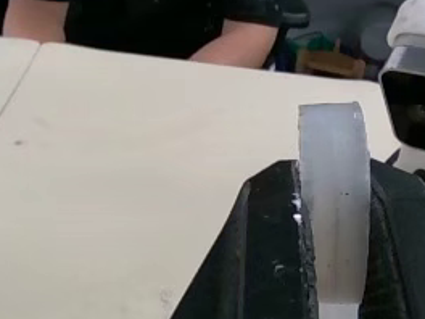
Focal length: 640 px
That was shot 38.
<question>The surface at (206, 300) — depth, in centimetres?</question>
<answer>Around 7.0 centimetres.</answer>
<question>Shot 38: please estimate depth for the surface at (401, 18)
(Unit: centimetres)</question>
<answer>Around 19.1 centimetres.</answer>
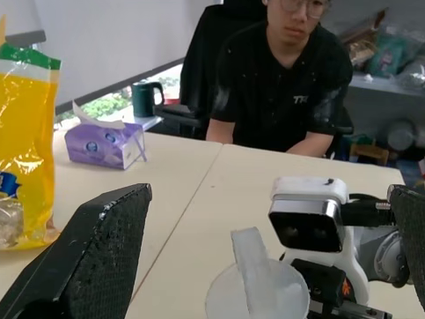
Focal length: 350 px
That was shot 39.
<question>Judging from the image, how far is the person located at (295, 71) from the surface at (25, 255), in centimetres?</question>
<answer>Around 78.0 centimetres.</answer>
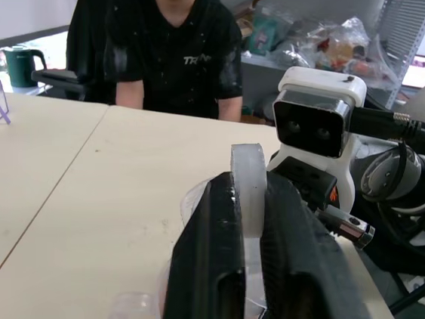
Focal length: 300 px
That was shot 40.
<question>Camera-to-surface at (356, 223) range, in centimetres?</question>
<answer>Around 17.9 centimetres.</answer>
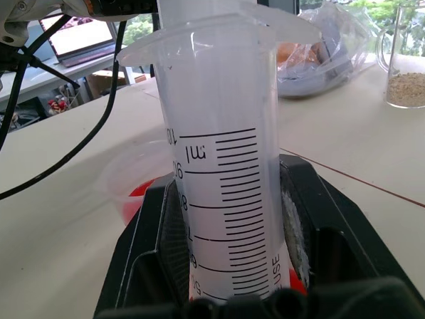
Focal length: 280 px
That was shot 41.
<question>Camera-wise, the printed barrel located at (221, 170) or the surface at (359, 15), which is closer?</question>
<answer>The printed barrel located at (221, 170).</answer>
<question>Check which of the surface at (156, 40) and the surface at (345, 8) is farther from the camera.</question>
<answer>The surface at (345, 8).</answer>
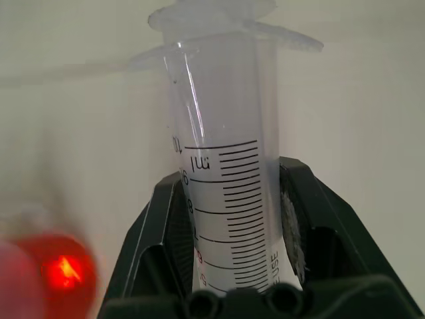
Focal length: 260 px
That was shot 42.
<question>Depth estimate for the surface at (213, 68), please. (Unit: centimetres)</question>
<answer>Around 7.3 centimetres.</answer>
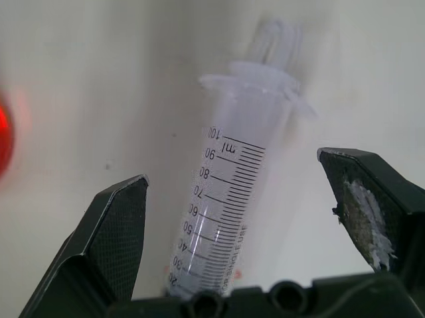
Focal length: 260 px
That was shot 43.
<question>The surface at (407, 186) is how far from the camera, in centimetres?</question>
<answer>Around 6.3 centimetres.</answer>
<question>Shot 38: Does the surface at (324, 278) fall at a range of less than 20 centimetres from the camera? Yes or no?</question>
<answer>Yes.</answer>
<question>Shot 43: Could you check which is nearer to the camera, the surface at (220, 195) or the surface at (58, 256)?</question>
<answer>The surface at (58, 256).</answer>
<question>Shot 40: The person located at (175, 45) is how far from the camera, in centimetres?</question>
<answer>Around 85.5 centimetres.</answer>
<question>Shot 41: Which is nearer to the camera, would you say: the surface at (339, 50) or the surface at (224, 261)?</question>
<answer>The surface at (224, 261).</answer>
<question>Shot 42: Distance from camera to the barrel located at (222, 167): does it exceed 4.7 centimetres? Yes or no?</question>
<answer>Yes.</answer>
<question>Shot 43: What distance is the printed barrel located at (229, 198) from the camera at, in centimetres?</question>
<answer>Around 11.0 centimetres.</answer>
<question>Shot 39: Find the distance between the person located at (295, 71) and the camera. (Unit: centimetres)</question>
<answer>Around 95.5 centimetres.</answer>
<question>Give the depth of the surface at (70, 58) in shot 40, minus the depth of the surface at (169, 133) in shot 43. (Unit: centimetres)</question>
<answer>99.5 centimetres.</answer>
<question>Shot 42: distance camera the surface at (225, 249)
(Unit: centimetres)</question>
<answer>Around 8.3 centimetres.</answer>
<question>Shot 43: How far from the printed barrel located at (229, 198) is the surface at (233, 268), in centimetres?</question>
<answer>Around 3.1 centimetres.</answer>
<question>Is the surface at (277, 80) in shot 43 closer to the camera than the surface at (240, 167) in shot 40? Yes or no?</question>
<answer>No.</answer>
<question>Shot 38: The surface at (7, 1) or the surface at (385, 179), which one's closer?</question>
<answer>The surface at (385, 179).</answer>
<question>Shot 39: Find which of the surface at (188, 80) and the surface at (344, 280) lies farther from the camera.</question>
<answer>The surface at (188, 80).</answer>
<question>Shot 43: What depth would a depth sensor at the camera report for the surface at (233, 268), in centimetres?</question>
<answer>Around 11.3 centimetres.</answer>
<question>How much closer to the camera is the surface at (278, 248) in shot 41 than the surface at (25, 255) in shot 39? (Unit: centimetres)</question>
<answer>36.7 centimetres.</answer>
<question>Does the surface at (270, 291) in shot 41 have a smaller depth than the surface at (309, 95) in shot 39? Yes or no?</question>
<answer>Yes.</answer>
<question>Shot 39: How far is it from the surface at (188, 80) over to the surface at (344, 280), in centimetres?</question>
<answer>Around 128.3 centimetres.</answer>
